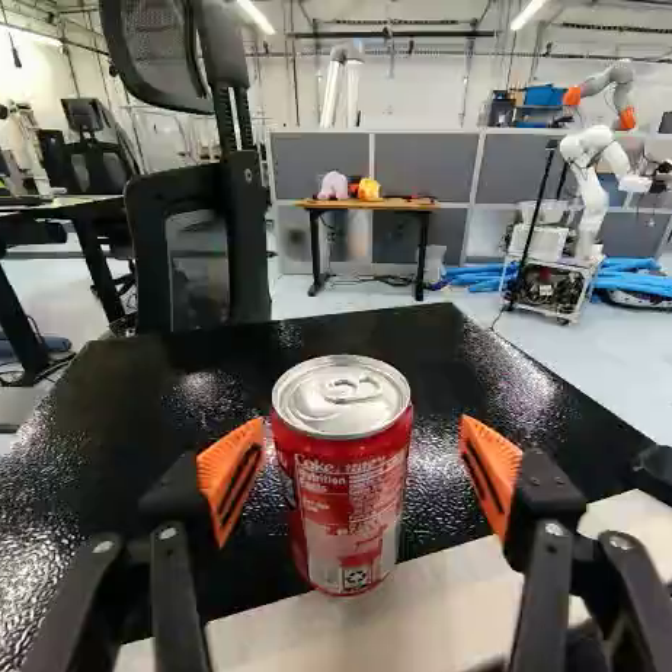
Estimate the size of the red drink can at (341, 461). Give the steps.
Actual size ≈ 11.0 cm
Endpoints: (341, 355), (341, 594)
Size in pixels = 594 − 355 = 239 px
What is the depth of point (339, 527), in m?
0.14
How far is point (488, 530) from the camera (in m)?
0.20
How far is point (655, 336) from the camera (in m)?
2.37
